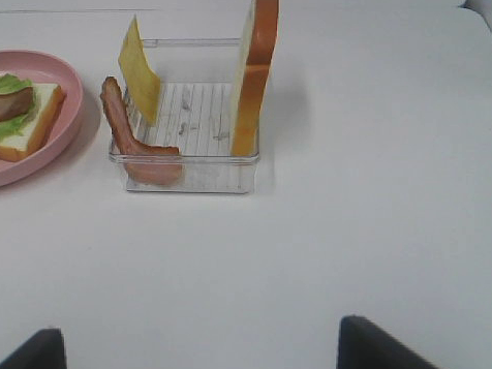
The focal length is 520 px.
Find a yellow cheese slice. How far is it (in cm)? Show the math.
Pixel: (144, 83)
Edges: (125, 36), (156, 119)
Span in pixels = √((156 − 125)² + (119 − 36)²) = 89 px
Real span ≈ 9.0 cm
Distance from the camera = focal length × real span ÷ span in pixels = 520 × 9.0 ÷ 89 = 52.6 cm
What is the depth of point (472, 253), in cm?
41.7
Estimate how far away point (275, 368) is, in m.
0.36
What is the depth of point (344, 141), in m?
0.51
